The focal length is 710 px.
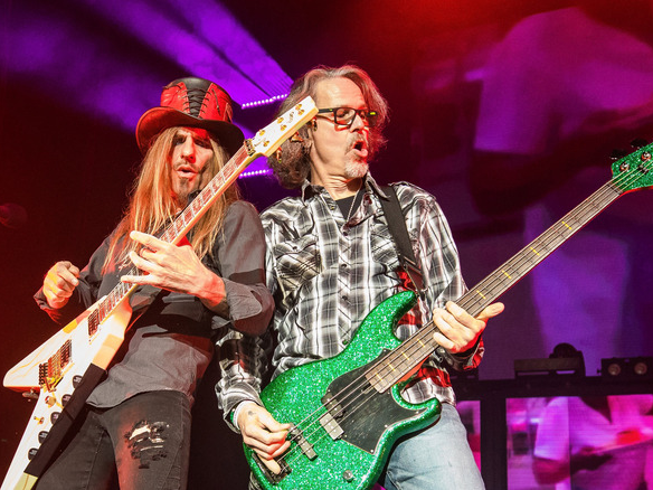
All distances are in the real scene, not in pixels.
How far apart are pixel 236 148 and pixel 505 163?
156 inches

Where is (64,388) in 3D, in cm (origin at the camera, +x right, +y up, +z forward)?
(-91, -50, 244)

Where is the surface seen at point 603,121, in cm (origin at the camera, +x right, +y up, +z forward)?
(236, 105, 609)

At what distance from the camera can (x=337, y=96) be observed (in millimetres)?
3112

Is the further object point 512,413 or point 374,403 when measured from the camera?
point 512,413

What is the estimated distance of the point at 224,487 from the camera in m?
3.40

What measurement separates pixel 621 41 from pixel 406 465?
4.99 metres

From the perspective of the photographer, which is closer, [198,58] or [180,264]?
[180,264]

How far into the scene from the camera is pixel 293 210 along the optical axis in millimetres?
2999

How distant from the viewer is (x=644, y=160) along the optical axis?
2.66 metres

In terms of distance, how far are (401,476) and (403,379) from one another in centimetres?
32

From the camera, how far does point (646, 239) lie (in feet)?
19.2

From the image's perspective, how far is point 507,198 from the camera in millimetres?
6373

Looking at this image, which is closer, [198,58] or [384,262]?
[384,262]

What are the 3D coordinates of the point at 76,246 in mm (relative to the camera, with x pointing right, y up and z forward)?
(-1985, -13, 5563)

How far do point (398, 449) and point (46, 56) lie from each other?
14.7 feet

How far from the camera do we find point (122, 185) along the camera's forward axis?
5.77 meters

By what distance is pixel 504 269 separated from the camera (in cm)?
242

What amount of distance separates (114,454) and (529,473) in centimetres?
402

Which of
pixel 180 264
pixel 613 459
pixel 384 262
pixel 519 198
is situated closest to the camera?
pixel 180 264

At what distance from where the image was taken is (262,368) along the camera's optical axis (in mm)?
2814

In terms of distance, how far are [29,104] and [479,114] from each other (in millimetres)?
3864

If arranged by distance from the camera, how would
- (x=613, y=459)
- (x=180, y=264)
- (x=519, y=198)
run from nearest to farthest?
(x=180, y=264) → (x=613, y=459) → (x=519, y=198)
